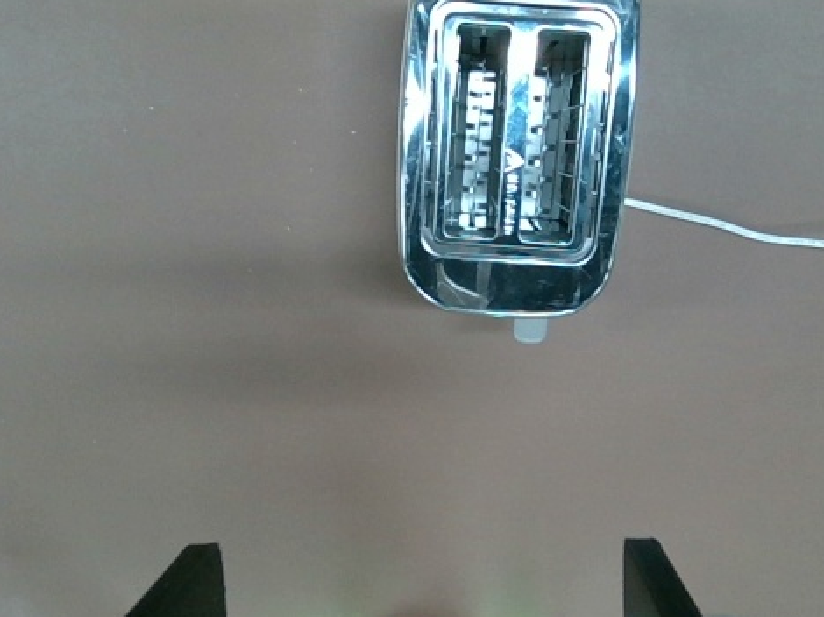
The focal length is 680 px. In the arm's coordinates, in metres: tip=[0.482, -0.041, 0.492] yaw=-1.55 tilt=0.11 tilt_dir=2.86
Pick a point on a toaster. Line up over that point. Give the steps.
Toaster: pixel (516, 172)
Where the gripper would land: (463, 292)
Error right in the image ~ 0.036 m
Error up in the image ~ 0.081 m
Image right, in the arm's axes = (cos(yaw), sin(yaw)) = (cos(-1.55), sin(-1.55)) = (0.021, -1.000)
Image up, in the arm's axes = (-sin(yaw), cos(yaw)) = (1.000, 0.021)
Move = error right * image right + error up * image up = 0.036 * (0.021, -1.000) + 0.081 * (1.000, 0.021) = (0.082, -0.034) m
Goal = tip + move = (0.482, -0.041) + (0.082, -0.034) = (0.564, -0.075) m
Length of the move = sqrt(0.082**2 + (-0.034)**2) = 0.089 m
Already lined up (within 0.02 m)? 0.089 >= 0.02, so no
